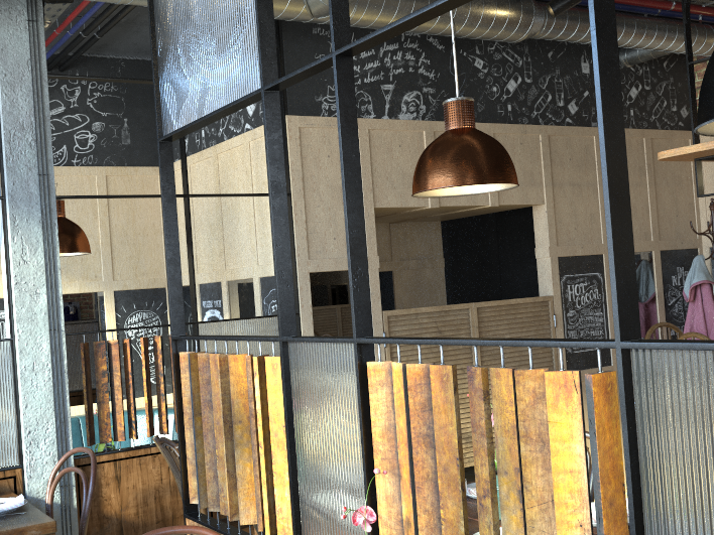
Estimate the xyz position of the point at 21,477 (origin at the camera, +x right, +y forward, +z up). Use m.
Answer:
(-1.55, 3.98, -0.97)

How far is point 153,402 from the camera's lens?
20.4 ft

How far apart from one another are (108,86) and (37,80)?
7.00 ft

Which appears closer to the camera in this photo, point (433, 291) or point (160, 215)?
point (160, 215)

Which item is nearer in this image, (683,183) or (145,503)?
(145,503)

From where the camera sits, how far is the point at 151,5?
2951 mm

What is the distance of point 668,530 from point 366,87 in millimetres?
4138

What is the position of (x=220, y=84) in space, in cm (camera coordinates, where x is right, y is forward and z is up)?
(-40, 258, 54)

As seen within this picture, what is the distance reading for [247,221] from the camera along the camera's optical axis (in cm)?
536

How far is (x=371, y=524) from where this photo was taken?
204 centimetres

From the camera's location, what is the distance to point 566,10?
4.95m

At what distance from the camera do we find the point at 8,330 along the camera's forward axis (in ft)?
13.5

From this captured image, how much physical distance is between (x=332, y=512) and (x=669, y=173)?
5295 mm

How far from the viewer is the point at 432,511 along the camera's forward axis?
6.20ft

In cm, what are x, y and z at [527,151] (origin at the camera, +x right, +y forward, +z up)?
(111, 597, 76)

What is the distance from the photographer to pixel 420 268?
6738 millimetres

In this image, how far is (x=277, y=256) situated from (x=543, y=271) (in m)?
4.00

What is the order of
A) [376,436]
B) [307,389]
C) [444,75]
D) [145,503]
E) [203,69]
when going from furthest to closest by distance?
[444,75]
[145,503]
[203,69]
[307,389]
[376,436]

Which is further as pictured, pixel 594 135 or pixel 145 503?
pixel 594 135

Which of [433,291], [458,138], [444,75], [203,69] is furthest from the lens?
[433,291]

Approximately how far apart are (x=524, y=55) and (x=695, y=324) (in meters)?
2.24

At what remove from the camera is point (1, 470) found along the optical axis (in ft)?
12.9

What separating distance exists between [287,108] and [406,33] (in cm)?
101
